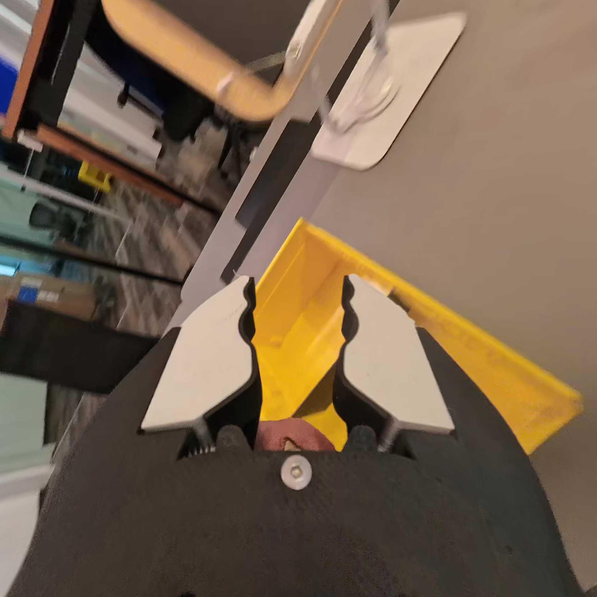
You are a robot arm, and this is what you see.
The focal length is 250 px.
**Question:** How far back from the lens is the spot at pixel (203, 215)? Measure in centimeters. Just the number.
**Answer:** 223.7

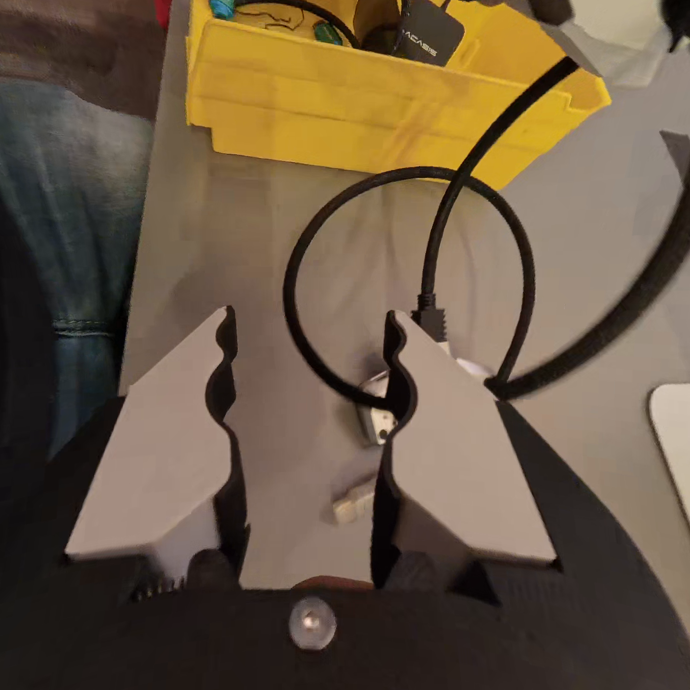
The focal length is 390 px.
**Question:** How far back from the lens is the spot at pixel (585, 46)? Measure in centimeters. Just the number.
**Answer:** 13.2

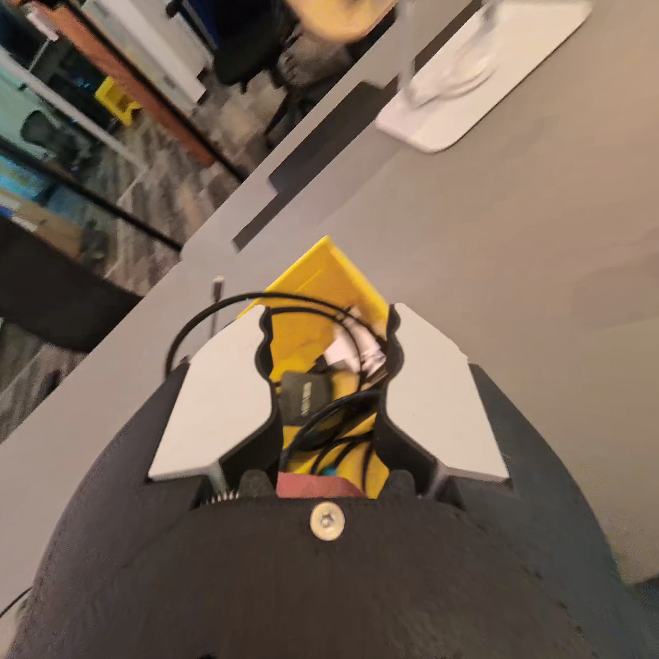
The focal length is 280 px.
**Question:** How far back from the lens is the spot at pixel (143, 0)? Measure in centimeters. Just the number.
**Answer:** 262.4

